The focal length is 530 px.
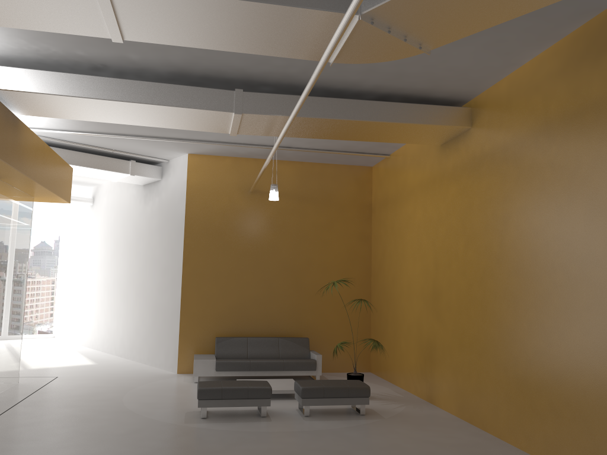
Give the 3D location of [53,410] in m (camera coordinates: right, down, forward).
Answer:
(-3.46, 2.54, 7.28)

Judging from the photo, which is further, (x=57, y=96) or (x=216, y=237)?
(x=216, y=237)

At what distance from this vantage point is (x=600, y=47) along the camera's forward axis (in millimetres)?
5076

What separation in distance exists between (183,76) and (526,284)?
498 cm

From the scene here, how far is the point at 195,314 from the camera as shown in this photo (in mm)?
10679

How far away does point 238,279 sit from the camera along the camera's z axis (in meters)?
10.9

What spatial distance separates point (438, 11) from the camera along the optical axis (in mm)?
4393

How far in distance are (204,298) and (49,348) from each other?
590 cm

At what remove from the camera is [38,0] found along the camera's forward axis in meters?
4.37

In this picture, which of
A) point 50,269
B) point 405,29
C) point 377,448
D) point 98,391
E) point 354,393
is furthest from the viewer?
point 50,269

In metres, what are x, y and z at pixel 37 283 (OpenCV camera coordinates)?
(-8.26, 1.74, 16.34)

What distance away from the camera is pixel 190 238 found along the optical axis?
1082cm

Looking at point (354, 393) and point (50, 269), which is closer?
point (354, 393)

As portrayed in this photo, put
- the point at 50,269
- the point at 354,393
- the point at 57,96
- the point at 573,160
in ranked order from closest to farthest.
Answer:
the point at 573,160, the point at 57,96, the point at 354,393, the point at 50,269

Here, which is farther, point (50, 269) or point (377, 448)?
point (50, 269)

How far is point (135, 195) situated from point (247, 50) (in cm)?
847

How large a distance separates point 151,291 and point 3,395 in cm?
393

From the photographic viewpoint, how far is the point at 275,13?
4.48m

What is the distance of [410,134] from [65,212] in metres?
12.9

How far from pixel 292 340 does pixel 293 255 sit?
1.80 m

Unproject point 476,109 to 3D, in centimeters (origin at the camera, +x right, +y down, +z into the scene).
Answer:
(242, -165, 734)

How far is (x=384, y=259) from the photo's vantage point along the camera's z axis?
10.7 metres

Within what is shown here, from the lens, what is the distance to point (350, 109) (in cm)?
712
